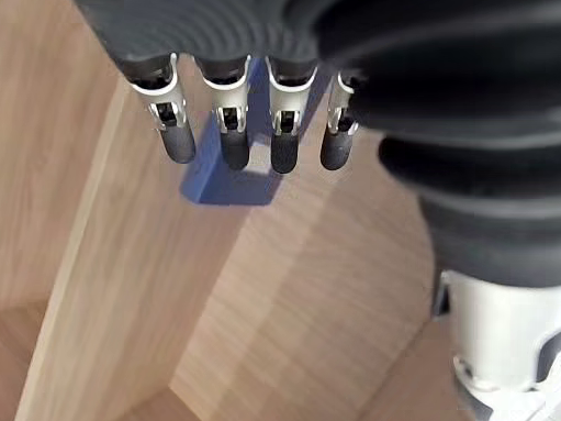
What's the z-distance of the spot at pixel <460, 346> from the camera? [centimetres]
18.4 centimetres
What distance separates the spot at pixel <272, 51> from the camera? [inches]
3.8 inches
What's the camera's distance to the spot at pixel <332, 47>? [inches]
3.5 inches
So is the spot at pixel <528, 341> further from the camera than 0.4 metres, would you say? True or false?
False
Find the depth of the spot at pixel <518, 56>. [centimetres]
7.0 centimetres
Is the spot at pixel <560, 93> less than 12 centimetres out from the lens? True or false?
True
